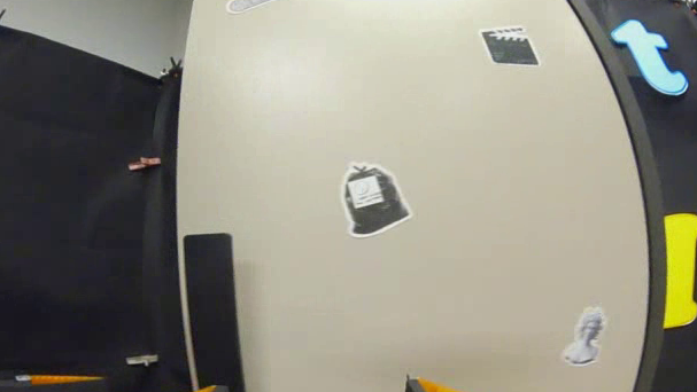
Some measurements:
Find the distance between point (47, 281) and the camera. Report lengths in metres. It's 0.745 m away.
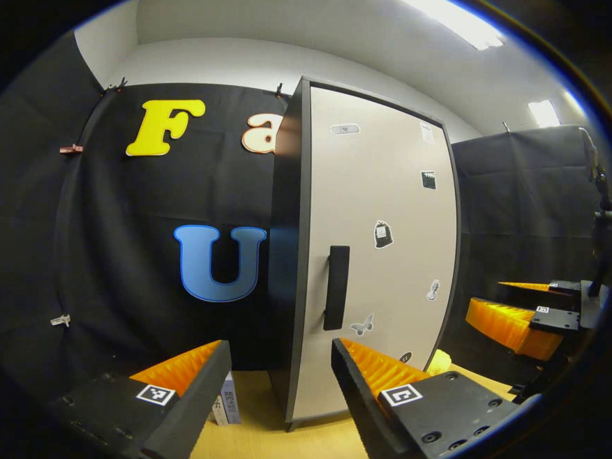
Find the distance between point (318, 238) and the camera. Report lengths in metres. It's 0.335 m away.
